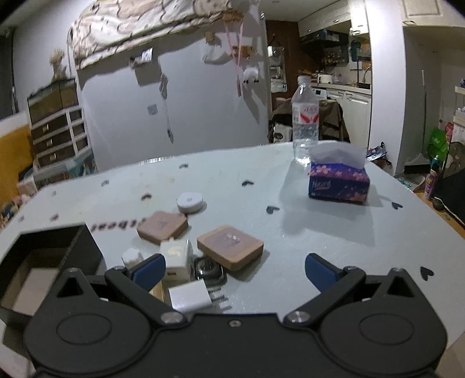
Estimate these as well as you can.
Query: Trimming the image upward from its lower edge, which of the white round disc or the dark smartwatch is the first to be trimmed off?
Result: the dark smartwatch
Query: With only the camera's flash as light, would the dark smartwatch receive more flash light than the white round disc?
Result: yes
